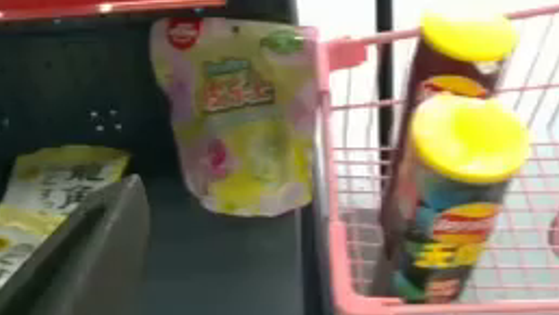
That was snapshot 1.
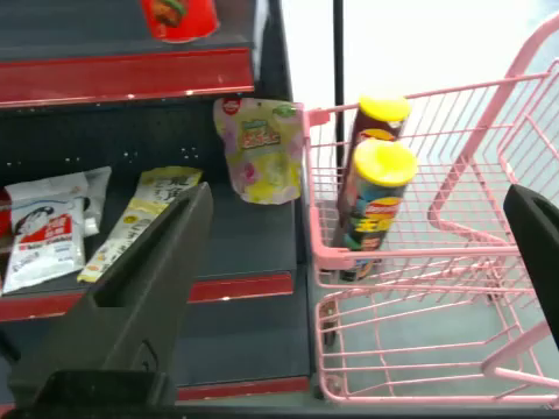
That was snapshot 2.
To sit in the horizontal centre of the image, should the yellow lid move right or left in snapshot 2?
Left.
